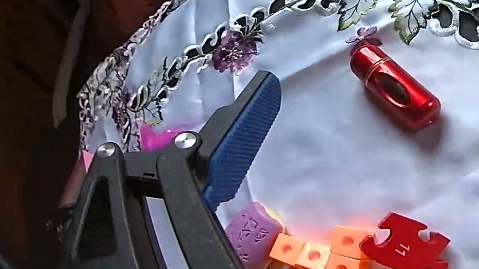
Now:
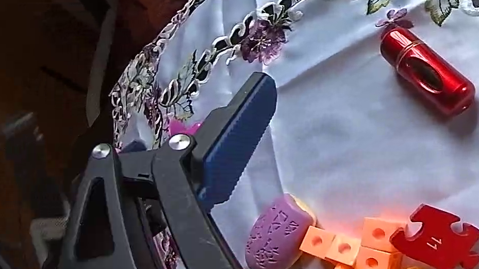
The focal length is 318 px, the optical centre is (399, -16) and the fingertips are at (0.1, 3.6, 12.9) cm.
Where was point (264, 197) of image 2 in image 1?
[233, 205]
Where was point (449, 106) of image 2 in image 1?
[415, 120]
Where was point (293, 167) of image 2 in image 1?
[263, 177]
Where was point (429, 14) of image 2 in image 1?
[398, 33]
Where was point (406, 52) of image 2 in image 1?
[375, 68]
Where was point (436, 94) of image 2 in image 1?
[404, 108]
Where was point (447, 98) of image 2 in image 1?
[413, 112]
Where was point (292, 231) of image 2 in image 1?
[262, 238]
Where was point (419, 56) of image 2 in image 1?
[388, 72]
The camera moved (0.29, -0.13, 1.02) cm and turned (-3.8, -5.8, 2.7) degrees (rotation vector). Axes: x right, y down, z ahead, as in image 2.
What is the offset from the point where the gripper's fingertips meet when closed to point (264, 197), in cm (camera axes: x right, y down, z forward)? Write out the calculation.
Match in image 1: (233, 205)
Lens distortion: too large to triangulate
Depth by eye ≈ 18.9 cm
Right of the camera ≈ -10.5 cm
Down from the camera ≈ 16.6 cm
Offset = (right, down, depth) − fingertips = (-10.5, 16.6, 18.9) − (0.1, 3.6, 12.9) = (-10.6, 13.0, 6.0) cm
Between the fingers? no
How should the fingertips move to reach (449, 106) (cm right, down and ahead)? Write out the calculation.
Match in image 1: (415, 120)
Lens distortion: too large to triangulate
Depth by eye ≈ 17.2 cm
Right of the camera ≈ 2.9 cm
Down from the camera ≈ 7.1 cm
Offset = (right, down, depth) − fingertips = (2.9, 7.1, 17.2) − (0.1, 3.6, 12.9) = (2.8, 3.5, 4.3) cm
Between the fingers? no
